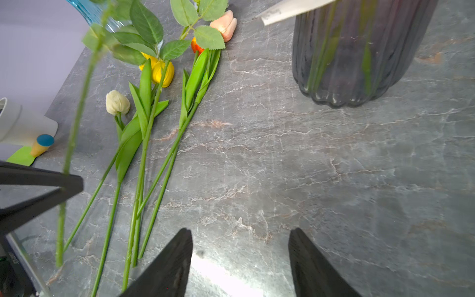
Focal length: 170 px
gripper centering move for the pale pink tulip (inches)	left: 1, then up: 5
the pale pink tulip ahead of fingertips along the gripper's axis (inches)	10
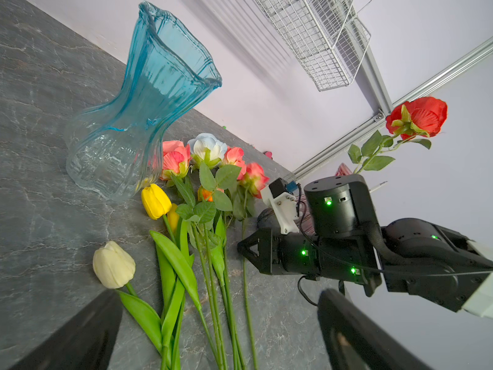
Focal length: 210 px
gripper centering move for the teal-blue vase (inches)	left: 4, then up: 1
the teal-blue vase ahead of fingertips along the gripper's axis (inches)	6
